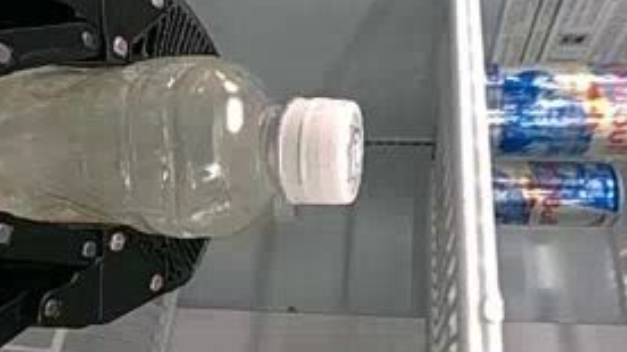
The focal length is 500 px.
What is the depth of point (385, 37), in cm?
41.1
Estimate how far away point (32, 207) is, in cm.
13.7
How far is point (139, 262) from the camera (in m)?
0.140
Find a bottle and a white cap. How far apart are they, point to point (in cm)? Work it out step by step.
Bottle: pixel (153, 146), depth: about 12.8 cm
White cap: pixel (319, 132), depth: about 13.6 cm
Difference in the image plane: about 4.3 cm
Depth difference = 13.6 - 12.8 = 0.8 cm
Distance = sqrt(difference in the image plane^2 + depth difference^2) = sqrt(4.3^2 + 0.8^2) = 4.4 cm
